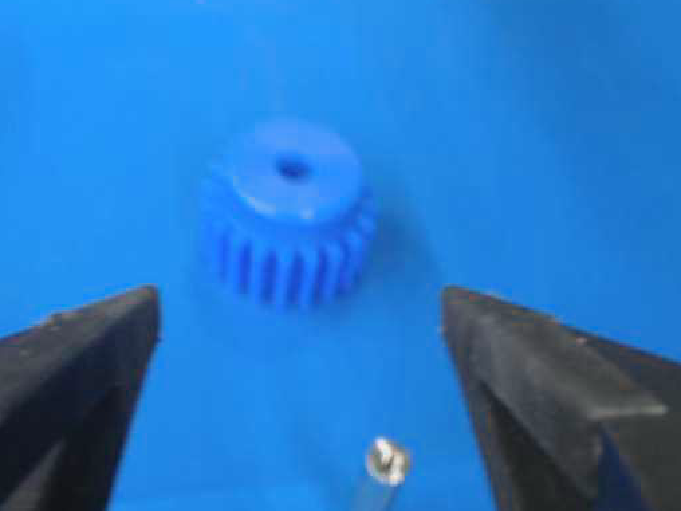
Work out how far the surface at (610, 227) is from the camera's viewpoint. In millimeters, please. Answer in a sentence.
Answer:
The surface at (610, 227) lies at roughly 363 mm from the camera.
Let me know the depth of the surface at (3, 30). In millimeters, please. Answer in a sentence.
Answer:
The surface at (3, 30) is at a depth of 398 mm.
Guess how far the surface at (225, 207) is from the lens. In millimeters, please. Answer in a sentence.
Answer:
Measured from the camera, the surface at (225, 207) is 302 mm away.
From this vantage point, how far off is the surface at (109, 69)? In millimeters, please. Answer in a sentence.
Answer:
The range from the camera to the surface at (109, 69) is 390 mm.
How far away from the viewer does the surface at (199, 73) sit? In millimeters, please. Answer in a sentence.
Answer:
The camera is separated from the surface at (199, 73) by 395 mm.
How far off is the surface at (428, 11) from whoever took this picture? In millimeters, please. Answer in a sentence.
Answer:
The distance from the camera to the surface at (428, 11) is 449 mm.
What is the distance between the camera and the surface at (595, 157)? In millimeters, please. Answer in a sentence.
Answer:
Relative to the camera, the surface at (595, 157) sits at a depth of 391 mm.
